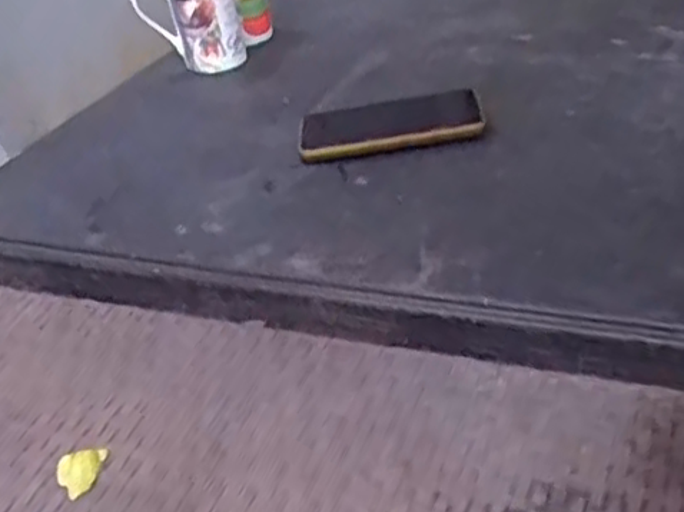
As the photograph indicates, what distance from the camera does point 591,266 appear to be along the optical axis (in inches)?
20.51

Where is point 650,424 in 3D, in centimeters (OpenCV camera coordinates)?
(17.4, 9.5, 44.1)

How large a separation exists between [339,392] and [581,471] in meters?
0.16

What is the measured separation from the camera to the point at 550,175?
643 millimetres

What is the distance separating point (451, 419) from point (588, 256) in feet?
0.49

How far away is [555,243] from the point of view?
55.0 cm

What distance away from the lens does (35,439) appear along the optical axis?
52.1cm

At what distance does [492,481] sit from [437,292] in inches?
5.69

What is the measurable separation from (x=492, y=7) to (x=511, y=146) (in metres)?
0.39

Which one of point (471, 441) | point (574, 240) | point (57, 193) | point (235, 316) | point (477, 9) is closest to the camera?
point (471, 441)

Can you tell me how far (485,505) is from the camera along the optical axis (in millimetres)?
424

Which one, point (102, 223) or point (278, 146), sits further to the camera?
point (278, 146)

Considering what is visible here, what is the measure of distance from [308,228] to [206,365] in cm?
13.0

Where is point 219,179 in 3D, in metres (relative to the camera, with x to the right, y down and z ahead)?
(-0.102, -0.065, 0.709)

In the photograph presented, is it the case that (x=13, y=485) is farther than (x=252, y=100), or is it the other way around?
(x=252, y=100)

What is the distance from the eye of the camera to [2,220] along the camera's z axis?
686 millimetres

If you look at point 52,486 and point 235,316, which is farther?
point 235,316

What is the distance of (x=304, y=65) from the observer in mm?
900

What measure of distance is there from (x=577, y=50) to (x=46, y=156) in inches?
20.26

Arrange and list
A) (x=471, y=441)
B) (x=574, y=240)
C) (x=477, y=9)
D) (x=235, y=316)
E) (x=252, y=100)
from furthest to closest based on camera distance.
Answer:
(x=477, y=9) > (x=252, y=100) > (x=235, y=316) > (x=574, y=240) > (x=471, y=441)

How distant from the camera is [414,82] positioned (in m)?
0.81

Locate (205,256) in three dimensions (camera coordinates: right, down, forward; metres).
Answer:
(-0.099, 0.001, 0.611)

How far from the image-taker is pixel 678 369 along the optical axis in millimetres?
477
